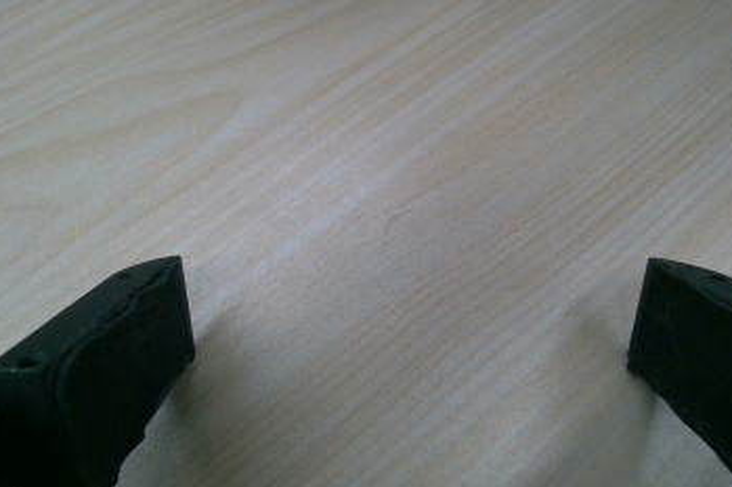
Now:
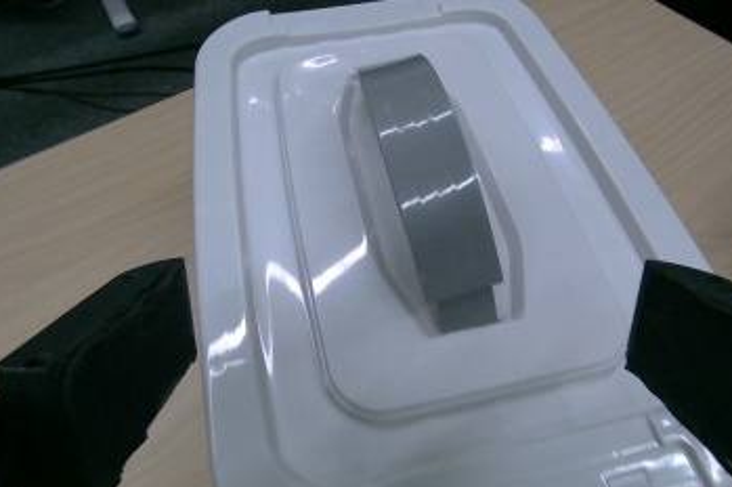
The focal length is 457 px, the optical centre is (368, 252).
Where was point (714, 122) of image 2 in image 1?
out of view
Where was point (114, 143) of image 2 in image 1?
out of view
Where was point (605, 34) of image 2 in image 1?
out of view
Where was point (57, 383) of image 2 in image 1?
on the gripper
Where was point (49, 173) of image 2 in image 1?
out of view
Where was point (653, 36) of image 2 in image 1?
out of view
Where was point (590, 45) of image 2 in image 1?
out of view
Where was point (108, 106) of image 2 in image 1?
out of view
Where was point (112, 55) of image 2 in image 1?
out of view
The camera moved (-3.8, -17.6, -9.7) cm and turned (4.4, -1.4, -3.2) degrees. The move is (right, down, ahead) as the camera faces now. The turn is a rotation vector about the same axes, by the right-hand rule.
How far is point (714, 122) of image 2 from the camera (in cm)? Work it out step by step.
Same point in image 1: out of view, so can't triangulate
Depth by eye ≈ 37.2 cm
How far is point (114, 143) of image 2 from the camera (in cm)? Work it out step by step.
Same point in image 1: out of view, so can't triangulate
Depth by eye ≈ 36.1 cm
